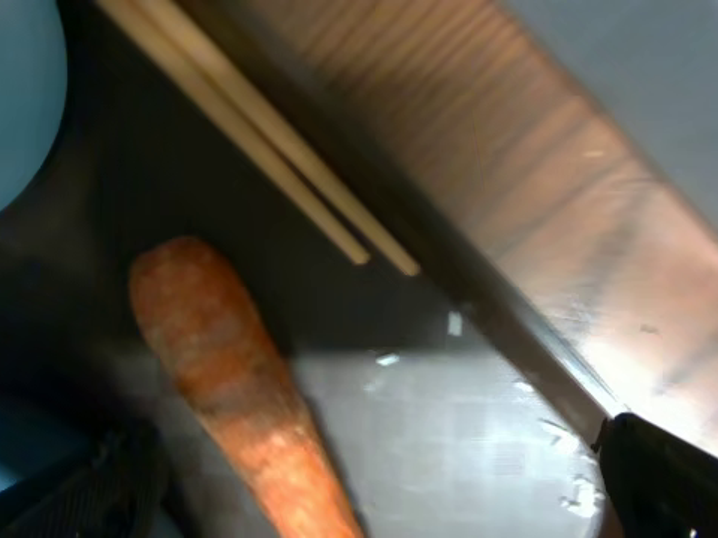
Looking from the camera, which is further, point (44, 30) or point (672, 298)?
point (672, 298)

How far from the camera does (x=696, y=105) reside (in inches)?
4.08

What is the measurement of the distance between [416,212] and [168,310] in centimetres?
7.0

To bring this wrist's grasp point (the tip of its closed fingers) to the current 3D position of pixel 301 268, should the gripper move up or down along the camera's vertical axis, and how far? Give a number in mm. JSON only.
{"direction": "up", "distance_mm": 34}

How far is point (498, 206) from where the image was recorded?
0.14m

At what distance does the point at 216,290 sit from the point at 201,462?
0.209 ft

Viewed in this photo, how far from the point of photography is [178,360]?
117 mm

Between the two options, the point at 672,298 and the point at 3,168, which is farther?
the point at 672,298

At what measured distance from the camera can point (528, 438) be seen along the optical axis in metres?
0.15

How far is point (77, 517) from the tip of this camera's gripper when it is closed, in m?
0.05

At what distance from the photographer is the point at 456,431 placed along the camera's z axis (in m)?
0.15

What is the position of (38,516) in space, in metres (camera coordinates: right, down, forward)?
(-0.041, 0.032, 0.063)

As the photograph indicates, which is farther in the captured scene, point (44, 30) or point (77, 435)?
point (77, 435)

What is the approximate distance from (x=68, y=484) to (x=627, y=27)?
0.13 meters

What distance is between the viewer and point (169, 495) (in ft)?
0.49

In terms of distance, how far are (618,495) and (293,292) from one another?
9.3 cm

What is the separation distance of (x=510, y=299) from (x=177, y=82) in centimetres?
11.2

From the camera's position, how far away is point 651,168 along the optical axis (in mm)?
136

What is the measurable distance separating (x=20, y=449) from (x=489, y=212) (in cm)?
13.0

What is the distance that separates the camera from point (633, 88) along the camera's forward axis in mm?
116

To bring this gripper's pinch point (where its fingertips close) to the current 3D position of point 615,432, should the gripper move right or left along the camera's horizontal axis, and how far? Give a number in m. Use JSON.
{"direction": "right", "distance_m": 0.046}

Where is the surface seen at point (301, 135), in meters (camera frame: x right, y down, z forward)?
(-0.016, -0.037, 0.137)

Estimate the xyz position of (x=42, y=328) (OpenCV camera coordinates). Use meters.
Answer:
(-0.093, 0.017, 0.145)

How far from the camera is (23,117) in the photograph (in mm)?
109

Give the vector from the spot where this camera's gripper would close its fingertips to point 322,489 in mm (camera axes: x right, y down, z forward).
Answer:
(-13, 24, 33)
